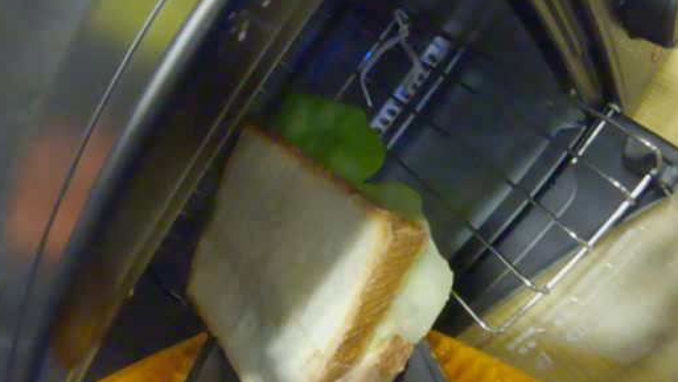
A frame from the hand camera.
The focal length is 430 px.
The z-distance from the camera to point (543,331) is 160 mm.
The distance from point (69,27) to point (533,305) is 574 mm.
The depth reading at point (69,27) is 418 mm.
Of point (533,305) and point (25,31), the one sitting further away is point (25,31).
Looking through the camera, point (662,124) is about 147 mm away.
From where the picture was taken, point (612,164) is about 146 mm away.
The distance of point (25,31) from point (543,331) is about 615 mm.
